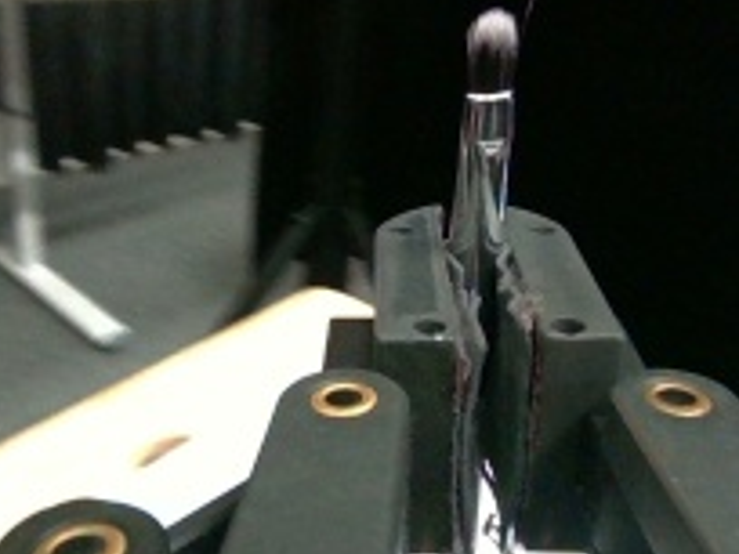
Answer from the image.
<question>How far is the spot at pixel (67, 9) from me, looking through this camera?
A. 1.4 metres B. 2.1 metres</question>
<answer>B</answer>
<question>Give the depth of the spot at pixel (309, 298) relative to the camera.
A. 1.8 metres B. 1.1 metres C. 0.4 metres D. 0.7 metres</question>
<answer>D</answer>
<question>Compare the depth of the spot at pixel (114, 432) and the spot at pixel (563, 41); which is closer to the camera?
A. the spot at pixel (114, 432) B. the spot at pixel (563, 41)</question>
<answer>A</answer>
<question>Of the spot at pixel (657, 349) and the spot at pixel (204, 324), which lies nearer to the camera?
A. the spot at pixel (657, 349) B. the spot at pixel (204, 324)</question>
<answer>A</answer>
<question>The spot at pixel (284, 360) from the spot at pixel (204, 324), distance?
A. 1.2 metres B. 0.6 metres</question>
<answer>A</answer>
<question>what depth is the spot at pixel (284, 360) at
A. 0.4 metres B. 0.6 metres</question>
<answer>B</answer>
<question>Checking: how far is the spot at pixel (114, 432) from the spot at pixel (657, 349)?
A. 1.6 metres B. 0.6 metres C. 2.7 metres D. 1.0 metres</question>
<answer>D</answer>
